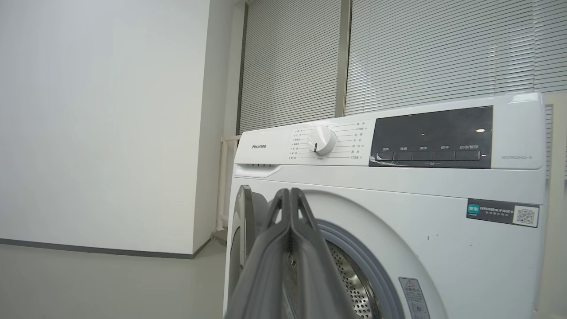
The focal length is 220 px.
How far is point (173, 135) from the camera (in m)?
1.460
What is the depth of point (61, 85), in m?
1.380
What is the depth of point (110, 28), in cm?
142.0
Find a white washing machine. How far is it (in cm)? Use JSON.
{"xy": [398, 190], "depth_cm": 31.2}
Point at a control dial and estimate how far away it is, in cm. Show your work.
Position in the image: (321, 140)
Endpoints: (312, 151), (329, 129)
Span in pixels = sqrt((329 - 312)^2 + (151 - 129)^2) = 28 px
Physical span: about 5.1 cm
Distance = focal length * physical span / span in pixels = 220 * 5.1 / 28 = 40.1 cm
